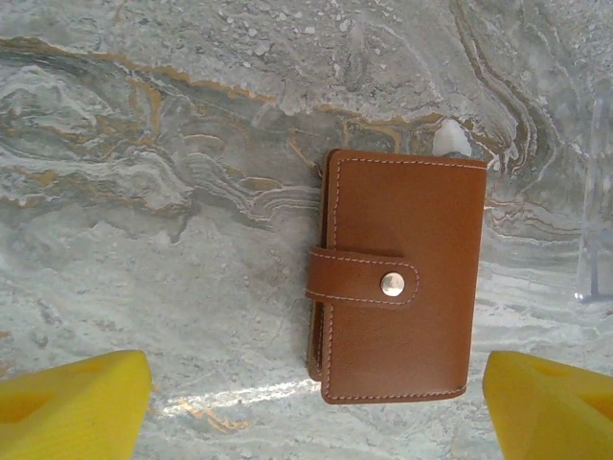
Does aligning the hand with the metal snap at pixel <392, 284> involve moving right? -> yes
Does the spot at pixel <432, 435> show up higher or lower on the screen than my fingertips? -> lower
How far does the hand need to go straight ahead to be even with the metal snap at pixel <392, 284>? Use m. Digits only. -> 0.057
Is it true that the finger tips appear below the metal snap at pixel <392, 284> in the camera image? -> yes
